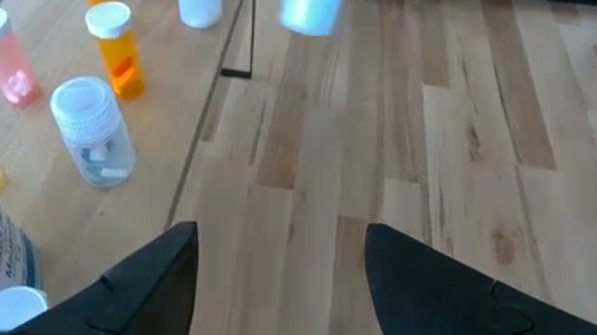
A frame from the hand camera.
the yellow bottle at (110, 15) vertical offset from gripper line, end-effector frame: 4.9 centimetres up.
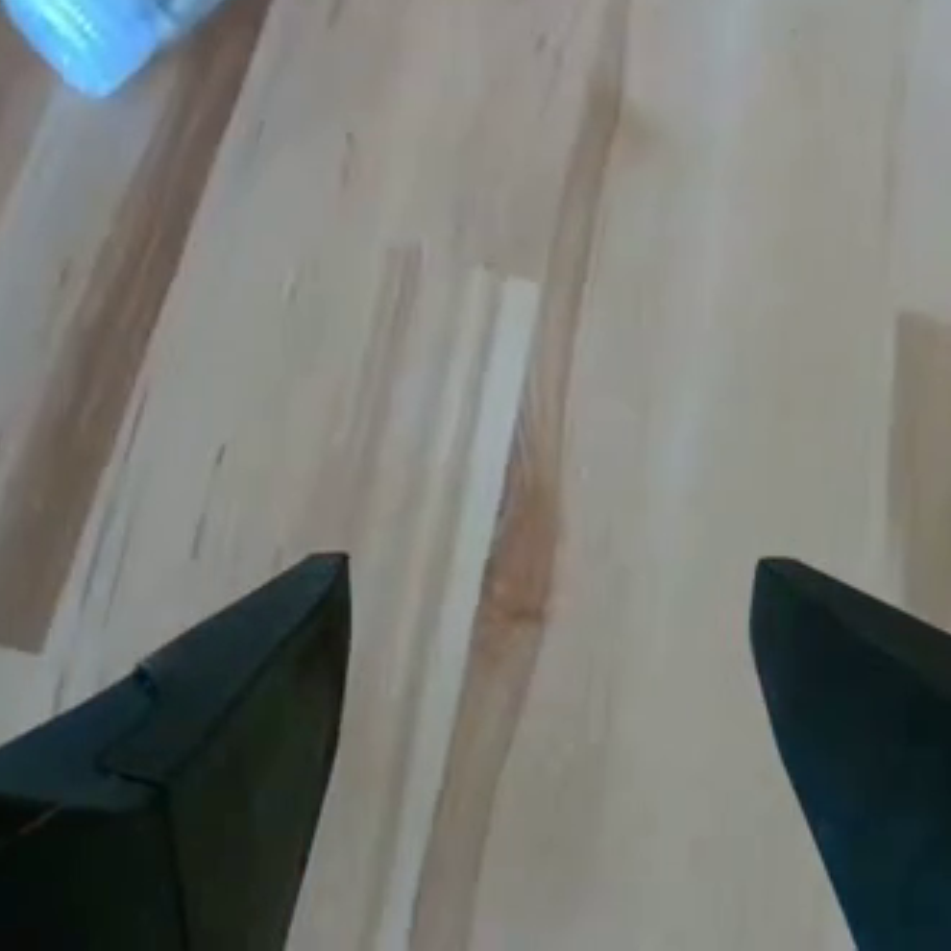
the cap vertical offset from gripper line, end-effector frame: 7.5 centimetres up.
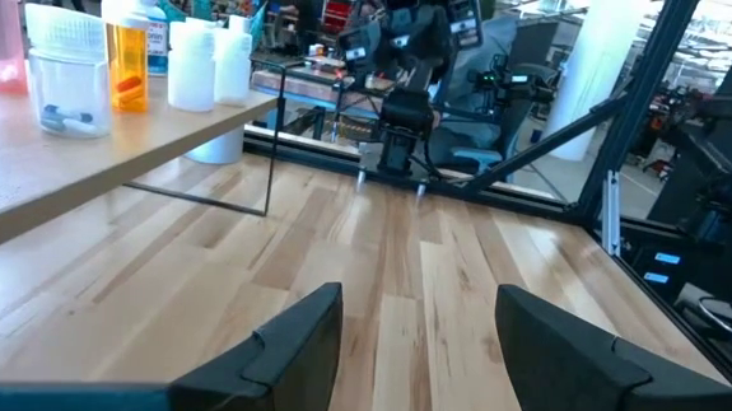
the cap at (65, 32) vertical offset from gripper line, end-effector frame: 8.0 centimetres up.
